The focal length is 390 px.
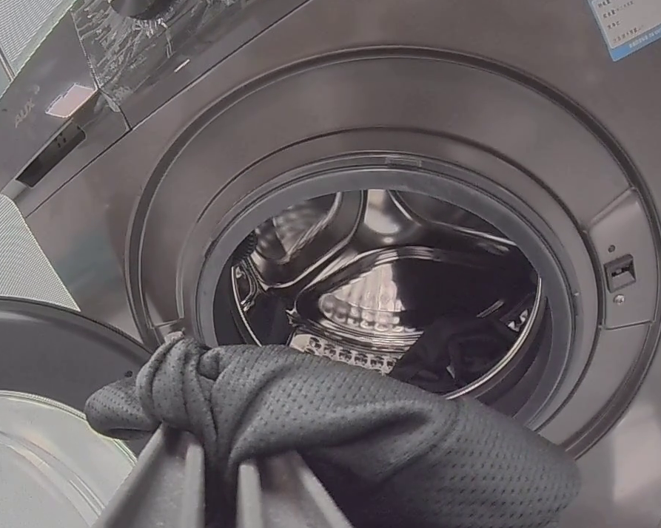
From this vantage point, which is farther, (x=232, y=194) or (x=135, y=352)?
(x=135, y=352)

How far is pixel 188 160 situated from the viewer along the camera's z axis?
26.7 centimetres

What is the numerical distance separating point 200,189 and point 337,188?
0.107m

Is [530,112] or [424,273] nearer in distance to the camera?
[530,112]

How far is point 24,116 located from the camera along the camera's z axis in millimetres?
259

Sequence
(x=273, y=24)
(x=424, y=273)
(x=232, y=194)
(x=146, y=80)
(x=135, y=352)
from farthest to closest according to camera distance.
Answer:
(x=424, y=273), (x=135, y=352), (x=232, y=194), (x=146, y=80), (x=273, y=24)

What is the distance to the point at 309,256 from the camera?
2.079 feet

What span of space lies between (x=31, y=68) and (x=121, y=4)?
0.134m

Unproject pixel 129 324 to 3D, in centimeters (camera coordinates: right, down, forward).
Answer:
(-20.6, 7.0, 37.0)

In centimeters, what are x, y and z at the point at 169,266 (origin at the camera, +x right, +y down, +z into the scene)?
(-14.3, 0.5, 32.6)

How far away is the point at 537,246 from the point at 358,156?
0.439 ft

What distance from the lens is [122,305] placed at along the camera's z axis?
1.175 ft

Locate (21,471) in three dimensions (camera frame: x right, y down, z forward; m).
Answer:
(-0.235, 0.186, 0.233)

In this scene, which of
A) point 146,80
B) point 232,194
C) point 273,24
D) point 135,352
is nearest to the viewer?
point 273,24

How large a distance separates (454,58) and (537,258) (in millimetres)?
140

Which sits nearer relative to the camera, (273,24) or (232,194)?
(273,24)

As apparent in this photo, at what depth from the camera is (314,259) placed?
2.082 feet

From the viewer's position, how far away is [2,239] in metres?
1.393

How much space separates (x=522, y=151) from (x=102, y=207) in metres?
0.329

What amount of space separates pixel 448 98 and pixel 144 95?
0.206m

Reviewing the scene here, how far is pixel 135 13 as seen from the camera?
7.76 inches

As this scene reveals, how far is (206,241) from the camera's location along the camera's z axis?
30.4 centimetres

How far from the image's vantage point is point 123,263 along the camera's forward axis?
0.329 meters
